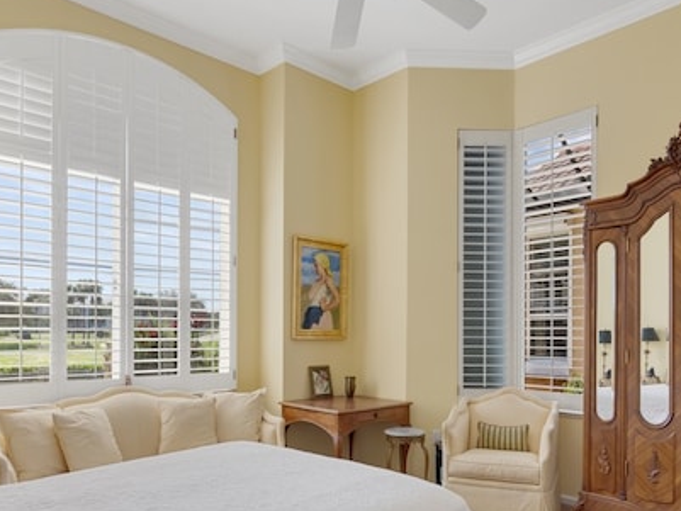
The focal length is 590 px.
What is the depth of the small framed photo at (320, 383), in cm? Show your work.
Edge pixels: (320, 364), (320, 398)
Real span ≈ 27.6 cm
Span in pixels = 398 - 364 = 34 px
Depth = focal length · real span / span in pixels = 590 · 27.6 / 34 = 478.9 cm
